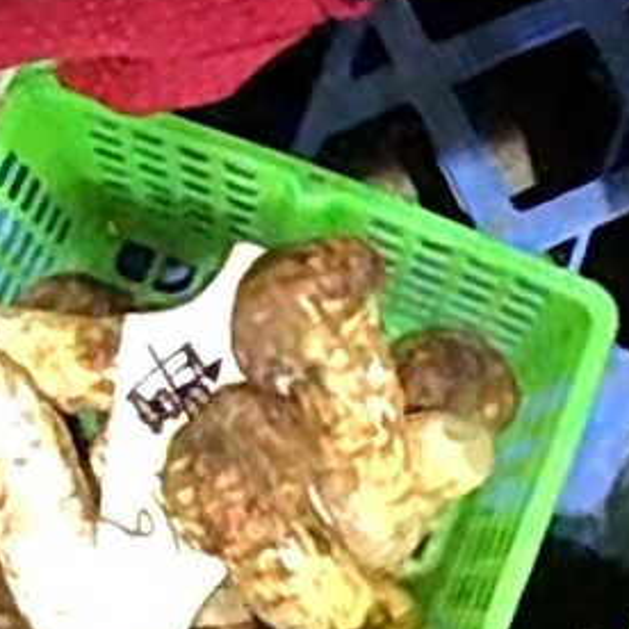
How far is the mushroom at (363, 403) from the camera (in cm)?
50.5
